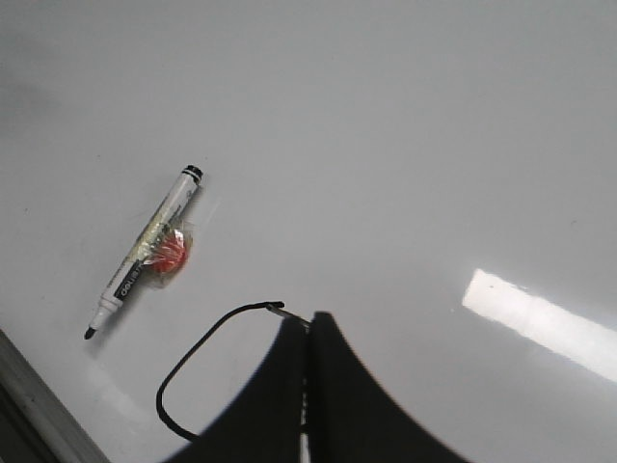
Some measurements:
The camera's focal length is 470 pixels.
What's the distance to the spot at (49, 135) from the camera position? Answer in m. Digits only.
0.422
What's the distance to the spot at (479, 395) from the camera position? Answer in m. Digits only.
0.250
What's the distance to the spot at (314, 425) from the camera position? Answer in m. Digits only.
0.085
